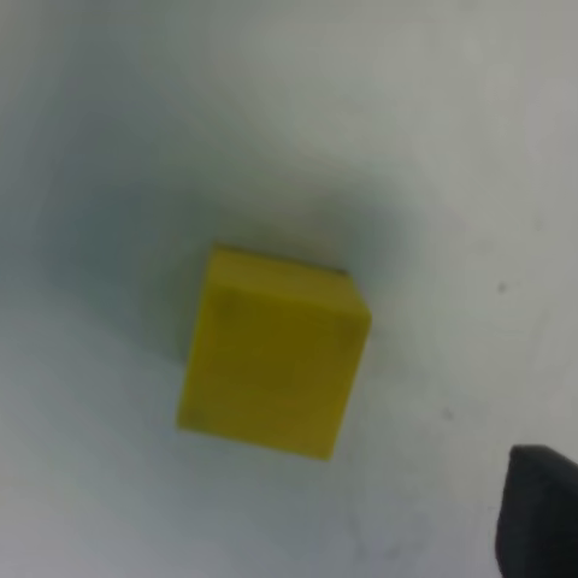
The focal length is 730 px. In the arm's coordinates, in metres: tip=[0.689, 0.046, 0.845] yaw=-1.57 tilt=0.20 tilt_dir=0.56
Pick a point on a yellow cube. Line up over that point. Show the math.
Yellow cube: pixel (273, 354)
Going straight down, the gripper lands at: (254, 405)
Offset right in the image ≈ 0.004 m
Offset up in the image ≈ 0.011 m
Image right, in the arm's axes = (cos(yaw), sin(yaw)) = (cos(-1.57), sin(-1.57)) = (0.001, -1.000)
Image up, in the arm's axes = (-sin(yaw), cos(yaw)) = (1.000, 0.001)
Move = offset right × image right + offset up × image up = 0.004 × (0.001, -1.000) + 0.011 × (1.000, 0.001) = (0.011, -0.004) m
Goal = tip + move = (0.689, 0.046) + (0.011, -0.004) = (0.700, 0.042) m
Distance to move = √(0.011² + (-0.004)²) = 0.012 m
Lined up to begin with (within 0.02 m)? 0.012 < 0.02, so yes
